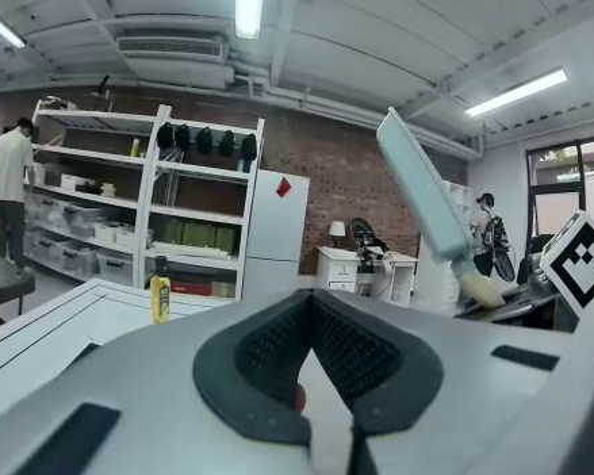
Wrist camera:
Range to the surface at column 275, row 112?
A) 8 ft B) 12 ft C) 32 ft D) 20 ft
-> A)
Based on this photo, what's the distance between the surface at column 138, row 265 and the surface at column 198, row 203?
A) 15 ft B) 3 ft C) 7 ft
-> B)
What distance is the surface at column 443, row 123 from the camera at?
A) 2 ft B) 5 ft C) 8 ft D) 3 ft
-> C)
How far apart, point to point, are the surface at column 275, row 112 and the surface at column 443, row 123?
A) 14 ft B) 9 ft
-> B)
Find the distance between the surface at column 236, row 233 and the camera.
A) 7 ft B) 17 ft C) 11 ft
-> A)
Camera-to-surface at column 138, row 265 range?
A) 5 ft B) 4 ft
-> A)
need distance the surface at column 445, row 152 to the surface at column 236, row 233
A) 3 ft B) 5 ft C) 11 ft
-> C)
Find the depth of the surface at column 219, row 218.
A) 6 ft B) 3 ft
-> A)
